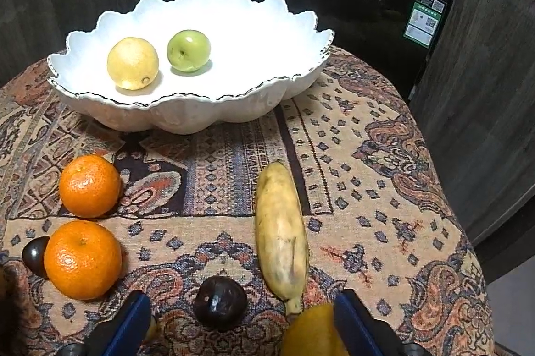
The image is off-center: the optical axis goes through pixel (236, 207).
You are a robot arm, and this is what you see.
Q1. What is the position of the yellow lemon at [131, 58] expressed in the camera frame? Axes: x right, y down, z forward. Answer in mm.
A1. (-106, -151, 228)

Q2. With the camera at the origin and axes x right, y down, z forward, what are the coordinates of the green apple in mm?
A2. (-54, -168, 249)

